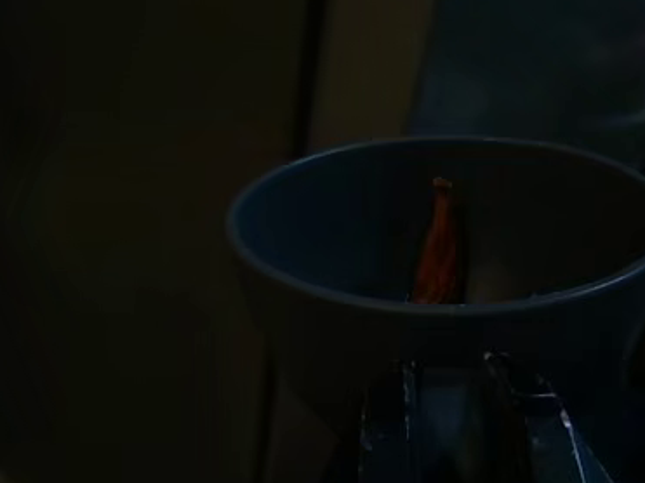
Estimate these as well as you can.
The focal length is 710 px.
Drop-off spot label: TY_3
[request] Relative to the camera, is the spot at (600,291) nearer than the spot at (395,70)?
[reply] Yes
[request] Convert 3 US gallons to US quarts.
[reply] 12 quarts
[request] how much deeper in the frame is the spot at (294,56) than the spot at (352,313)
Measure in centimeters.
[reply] 21.2 cm
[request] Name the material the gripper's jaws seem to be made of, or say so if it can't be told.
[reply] Too dark to tell for sure, possibly plastic
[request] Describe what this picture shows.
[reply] A very dark close-up shows a round bowl holding a slender reddish-orange item with a stubby tip, with gripper jaws at the bottom edge.
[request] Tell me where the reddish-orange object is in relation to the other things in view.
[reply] The reddish-orange object is in the bowl.
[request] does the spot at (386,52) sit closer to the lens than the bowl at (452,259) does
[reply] No
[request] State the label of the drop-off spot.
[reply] TY_3
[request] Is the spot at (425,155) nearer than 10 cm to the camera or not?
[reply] No
